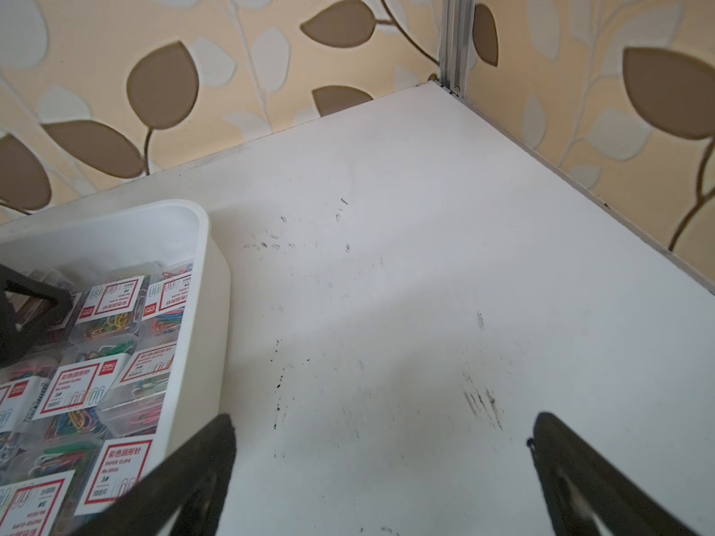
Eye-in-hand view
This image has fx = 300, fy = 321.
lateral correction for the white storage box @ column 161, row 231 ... 21.0 cm left
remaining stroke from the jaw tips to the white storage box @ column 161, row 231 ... 20.1 cm
